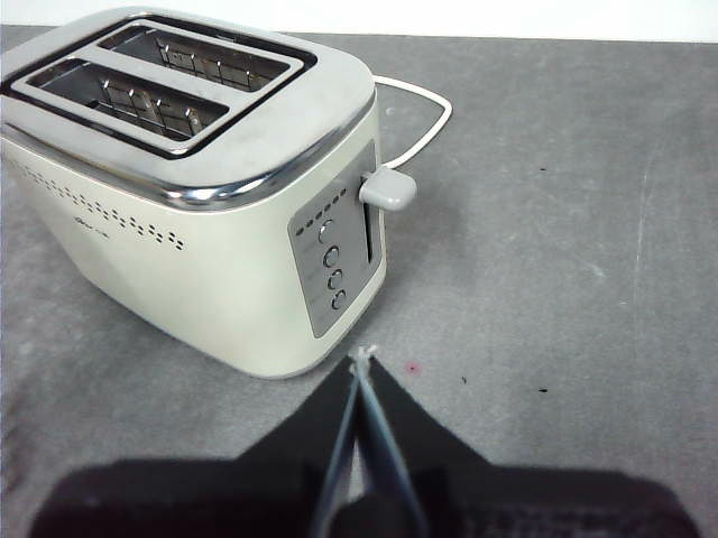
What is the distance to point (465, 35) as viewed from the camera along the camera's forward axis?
27.89 inches

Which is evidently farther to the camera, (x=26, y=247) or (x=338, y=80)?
(x=26, y=247)

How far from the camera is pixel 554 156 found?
1.694 ft

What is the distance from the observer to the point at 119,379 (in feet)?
1.229

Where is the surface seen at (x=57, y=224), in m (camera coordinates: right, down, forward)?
(-0.212, -0.029, 0.347)

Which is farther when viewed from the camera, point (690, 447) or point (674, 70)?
point (674, 70)

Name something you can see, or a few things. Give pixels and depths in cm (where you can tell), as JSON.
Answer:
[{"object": "white power cord", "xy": [449, 109]}, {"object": "button", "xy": [388, 187], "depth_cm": 29.3}]

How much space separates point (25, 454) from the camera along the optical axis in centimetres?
34.0

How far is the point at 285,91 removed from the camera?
27.3cm

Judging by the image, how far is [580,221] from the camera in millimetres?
453

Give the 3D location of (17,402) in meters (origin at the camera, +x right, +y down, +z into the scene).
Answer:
(-0.254, 0.098, 0.367)

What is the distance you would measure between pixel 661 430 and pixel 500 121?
362mm

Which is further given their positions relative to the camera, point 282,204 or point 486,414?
point 486,414

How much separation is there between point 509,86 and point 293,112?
1.411ft

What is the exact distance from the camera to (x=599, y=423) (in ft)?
1.083

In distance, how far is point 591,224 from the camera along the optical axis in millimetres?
449

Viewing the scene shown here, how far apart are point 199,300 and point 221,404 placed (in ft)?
0.337

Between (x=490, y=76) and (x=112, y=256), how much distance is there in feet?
1.629
